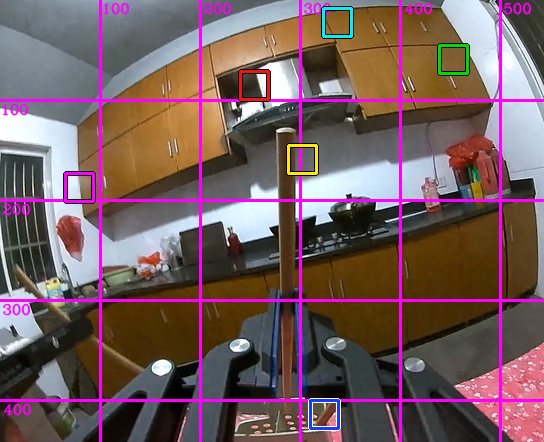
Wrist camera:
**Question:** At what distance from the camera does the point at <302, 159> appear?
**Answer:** 1.90 m

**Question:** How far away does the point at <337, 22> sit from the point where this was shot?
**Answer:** 1.42 m

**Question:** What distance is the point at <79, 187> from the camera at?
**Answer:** 1.97 m

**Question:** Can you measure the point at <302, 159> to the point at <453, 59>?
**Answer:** 1.51 m

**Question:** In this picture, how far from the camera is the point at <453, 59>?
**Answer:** 1.25 m

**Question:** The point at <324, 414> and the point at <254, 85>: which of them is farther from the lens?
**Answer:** the point at <254, 85>

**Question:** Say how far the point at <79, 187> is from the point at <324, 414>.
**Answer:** 2.71 m

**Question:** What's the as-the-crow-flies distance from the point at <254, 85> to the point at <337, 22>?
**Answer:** 0.86 m

